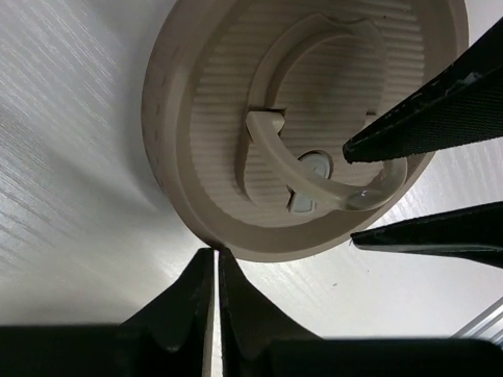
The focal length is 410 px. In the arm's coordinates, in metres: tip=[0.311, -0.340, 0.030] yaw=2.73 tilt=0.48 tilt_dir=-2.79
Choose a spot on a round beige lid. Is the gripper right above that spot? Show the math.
Round beige lid: at (284, 52)
Spot straight below the gripper: (199, 234)
Offset right in the image: about 0.023 m
Offset up in the image: about 0.070 m
Image right, in the arm's axes = (cos(yaw), sin(yaw)) = (cos(2.73), sin(2.73)) = (-0.916, 0.400)
Image up, in the arm's axes = (-sin(yaw), cos(yaw)) = (-0.400, -0.916)
Move = offset right * image right + offset up * image up = 0.023 * (-0.916, 0.400) + 0.070 * (-0.400, -0.916) = (-0.049, -0.055) m
Goal = tip + move = (0.311, -0.340) + (-0.049, -0.055) = (0.262, -0.395) m
Distance to move = sqrt((-0.049)^2 + (-0.055)^2) = 0.074 m
Lined up (within 0.02 m)? 0.074 >= 0.02, so no
